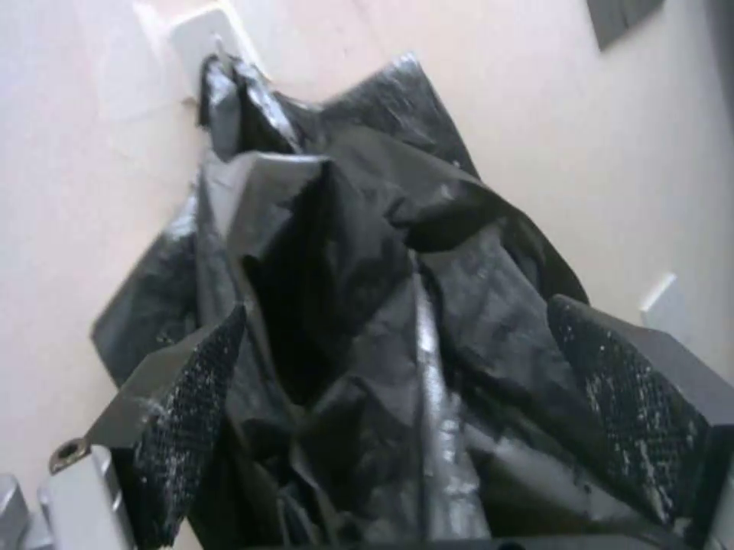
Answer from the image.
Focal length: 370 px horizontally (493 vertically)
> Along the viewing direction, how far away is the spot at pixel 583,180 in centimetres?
45.8 centimetres
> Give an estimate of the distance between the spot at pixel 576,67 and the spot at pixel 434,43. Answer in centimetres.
20.0 centimetres
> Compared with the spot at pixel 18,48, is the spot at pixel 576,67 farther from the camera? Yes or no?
yes
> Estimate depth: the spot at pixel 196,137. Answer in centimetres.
29.0 centimetres
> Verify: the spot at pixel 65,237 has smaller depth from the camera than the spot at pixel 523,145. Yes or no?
yes
